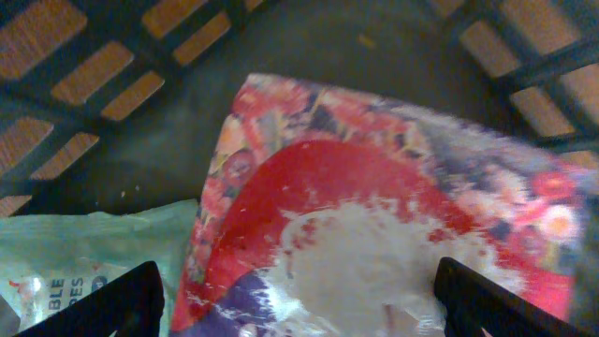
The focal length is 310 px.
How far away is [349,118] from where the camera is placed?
97 millimetres

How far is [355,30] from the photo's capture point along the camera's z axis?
0.145m

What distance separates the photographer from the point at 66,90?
0.307ft

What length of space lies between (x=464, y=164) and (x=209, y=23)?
0.345 feet

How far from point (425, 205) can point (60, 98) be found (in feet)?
0.388

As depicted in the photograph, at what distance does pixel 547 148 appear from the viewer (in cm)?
13.5

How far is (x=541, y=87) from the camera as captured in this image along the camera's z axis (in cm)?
11.9

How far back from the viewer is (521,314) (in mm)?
62

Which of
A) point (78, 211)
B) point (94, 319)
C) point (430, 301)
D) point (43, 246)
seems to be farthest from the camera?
point (78, 211)

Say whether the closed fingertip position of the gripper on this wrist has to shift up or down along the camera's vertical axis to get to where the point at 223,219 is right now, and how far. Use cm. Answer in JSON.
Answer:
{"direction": "up", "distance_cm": 1.8}

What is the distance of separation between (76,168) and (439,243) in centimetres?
14.3

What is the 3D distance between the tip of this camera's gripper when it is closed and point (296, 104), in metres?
0.055

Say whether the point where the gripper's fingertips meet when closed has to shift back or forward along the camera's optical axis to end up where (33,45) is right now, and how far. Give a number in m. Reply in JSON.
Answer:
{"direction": "back", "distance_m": 0.019}

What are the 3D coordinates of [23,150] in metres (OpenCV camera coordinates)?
(-0.092, -0.006, 0.100)

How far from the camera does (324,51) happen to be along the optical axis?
145 mm

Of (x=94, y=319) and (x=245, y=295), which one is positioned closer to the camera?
(x=94, y=319)

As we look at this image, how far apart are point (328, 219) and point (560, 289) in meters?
0.081

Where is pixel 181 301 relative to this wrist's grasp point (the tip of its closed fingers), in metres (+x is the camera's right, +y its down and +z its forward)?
(-0.038, 0.010, 0.003)

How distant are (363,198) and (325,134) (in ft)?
0.076

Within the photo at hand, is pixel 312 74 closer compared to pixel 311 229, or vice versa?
pixel 311 229

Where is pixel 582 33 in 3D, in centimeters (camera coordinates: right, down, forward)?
(9.1, -4.4, 9.7)

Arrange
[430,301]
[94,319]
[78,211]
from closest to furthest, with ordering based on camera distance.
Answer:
[94,319] < [430,301] < [78,211]

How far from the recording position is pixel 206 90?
0.139m

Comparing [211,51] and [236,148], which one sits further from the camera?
[211,51]

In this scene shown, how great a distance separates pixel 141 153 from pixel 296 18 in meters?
0.095

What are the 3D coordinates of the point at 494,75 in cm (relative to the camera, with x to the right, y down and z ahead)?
(8.6, -4.2, 13.3)

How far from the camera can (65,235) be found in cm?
11.8
